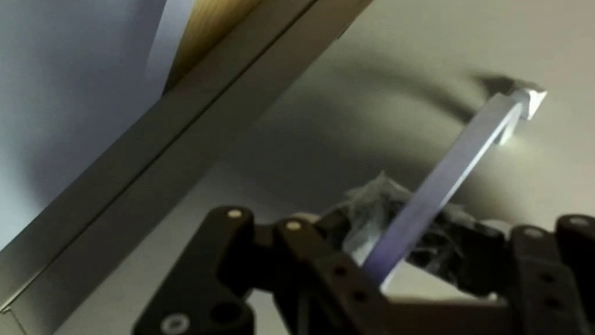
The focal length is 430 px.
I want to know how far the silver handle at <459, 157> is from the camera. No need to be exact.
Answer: 13 cm
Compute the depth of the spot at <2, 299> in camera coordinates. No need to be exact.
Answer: 28 cm
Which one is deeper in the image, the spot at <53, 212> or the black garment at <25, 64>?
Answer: Not in frame
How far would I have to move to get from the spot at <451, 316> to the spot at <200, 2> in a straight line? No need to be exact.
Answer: 30 cm
